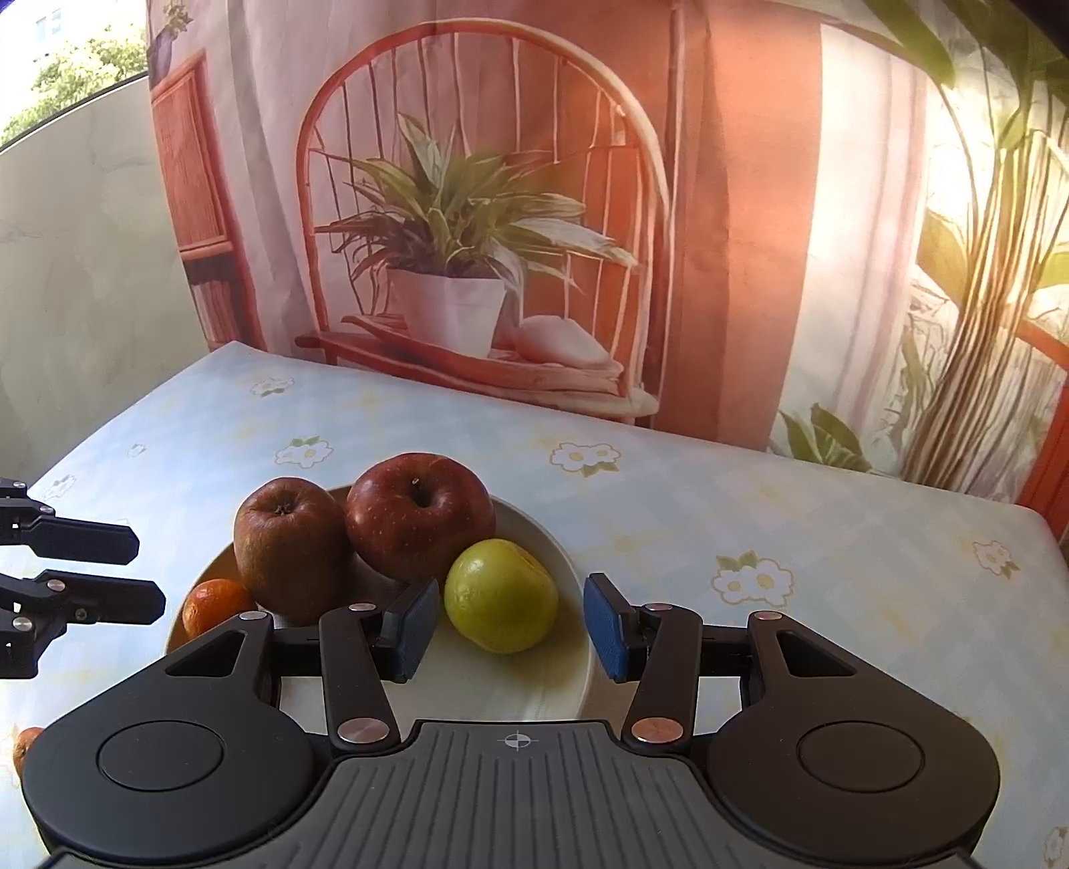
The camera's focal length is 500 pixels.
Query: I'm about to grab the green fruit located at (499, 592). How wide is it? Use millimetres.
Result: ~46 millimetres.
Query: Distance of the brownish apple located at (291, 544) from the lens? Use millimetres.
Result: ~198 millimetres.
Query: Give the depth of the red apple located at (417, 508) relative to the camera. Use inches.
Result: ~8.3 inches.
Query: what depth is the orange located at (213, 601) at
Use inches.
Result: ~7.3 inches.
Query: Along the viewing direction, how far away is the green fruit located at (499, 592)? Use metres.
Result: ~0.186 metres.
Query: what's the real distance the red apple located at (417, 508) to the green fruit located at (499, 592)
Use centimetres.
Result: ~5.2 centimetres.
